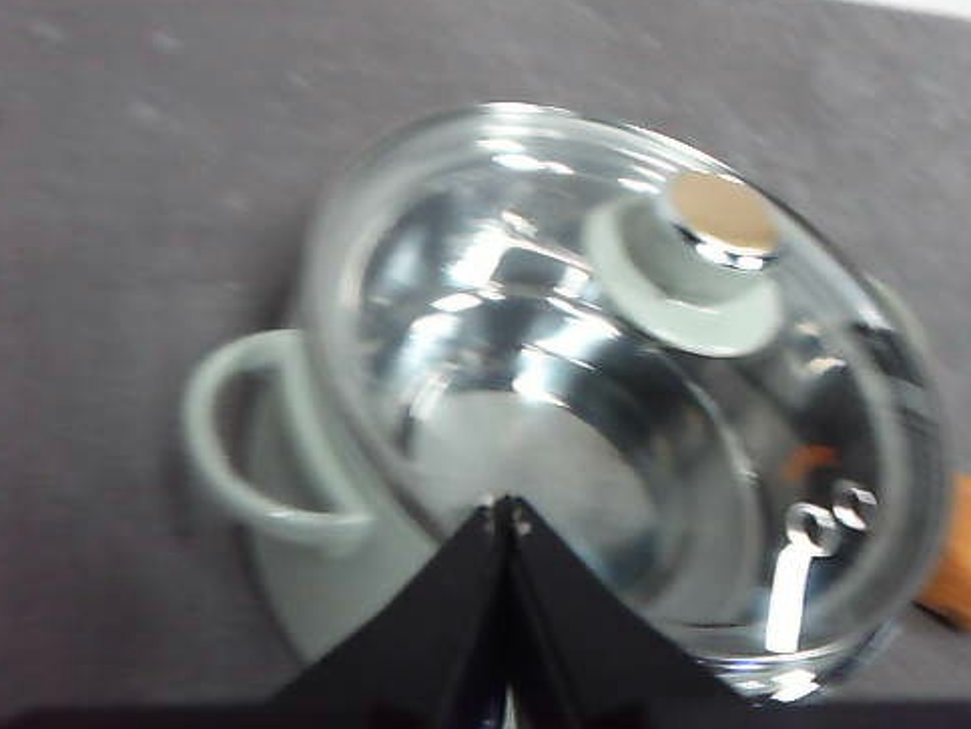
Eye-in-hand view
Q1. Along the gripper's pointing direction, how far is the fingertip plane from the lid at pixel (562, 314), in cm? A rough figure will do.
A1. Approximately 27 cm.

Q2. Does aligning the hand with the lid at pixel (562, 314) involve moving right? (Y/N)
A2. Y

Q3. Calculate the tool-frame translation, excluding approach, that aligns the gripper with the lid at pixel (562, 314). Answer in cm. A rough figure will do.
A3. Right: 3 cm and down: 6 cm.

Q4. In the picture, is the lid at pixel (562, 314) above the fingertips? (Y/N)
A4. Y.

